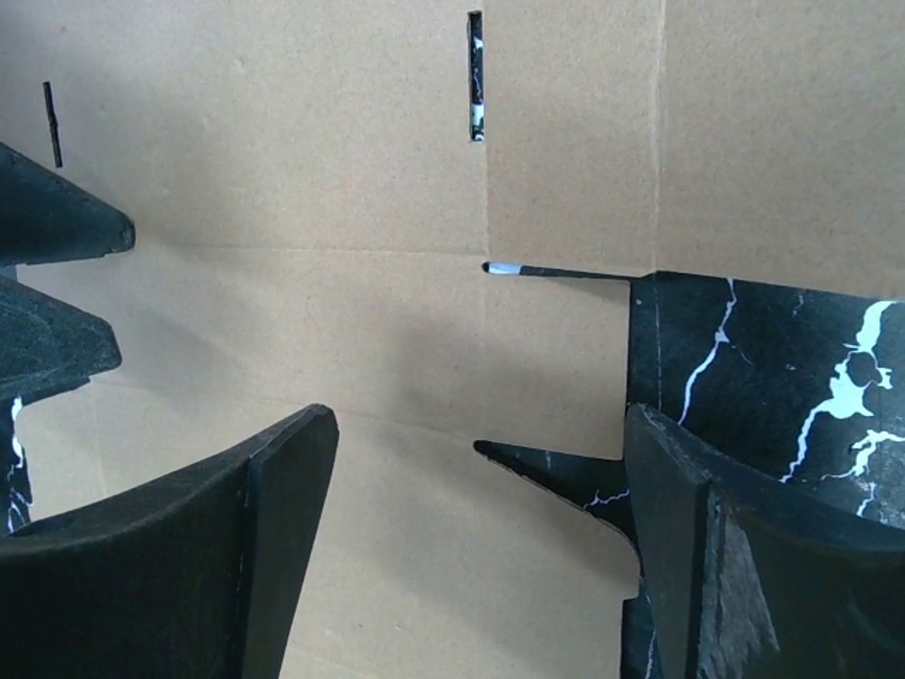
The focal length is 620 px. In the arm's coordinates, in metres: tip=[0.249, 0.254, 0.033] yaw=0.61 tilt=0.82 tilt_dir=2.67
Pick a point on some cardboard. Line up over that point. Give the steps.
Cardboard: pixel (707, 128)
Where the gripper would land: (508, 400)
Gap right in the picture ≈ 0.048 m
Gap up in the picture ≈ 0.067 m
Picture right, in the arm's axes = (cos(yaw), sin(yaw)) = (cos(0.61), sin(0.61)) = (0.820, 0.573)
Picture up, in the arm's axes = (-sin(yaw), cos(yaw)) = (-0.573, 0.820)
Move = gap right × picture right + gap up × picture up = 0.048 × (0.820, 0.573) + 0.067 × (-0.573, 0.820) = (0.001, 0.082) m
Goal = tip + move = (0.249, 0.254) + (0.001, 0.082) = (0.250, 0.336) m
Length of the move = √(0.001² + 0.082²) = 0.082 m
Already lined up (within 0.02 m)? 0.082 ≥ 0.02, so no
